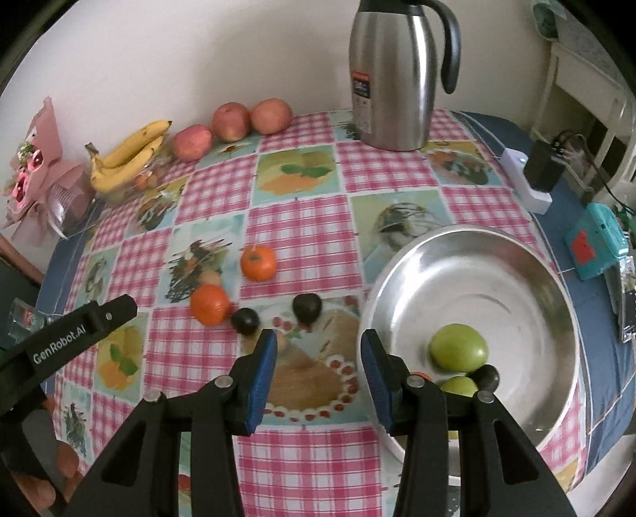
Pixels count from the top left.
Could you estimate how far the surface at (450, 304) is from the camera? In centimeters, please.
20.3 centimetres
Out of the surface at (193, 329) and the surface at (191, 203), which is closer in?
the surface at (193, 329)
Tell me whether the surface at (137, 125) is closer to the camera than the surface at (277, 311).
nope
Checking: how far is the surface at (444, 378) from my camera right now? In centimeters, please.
17.4 centimetres
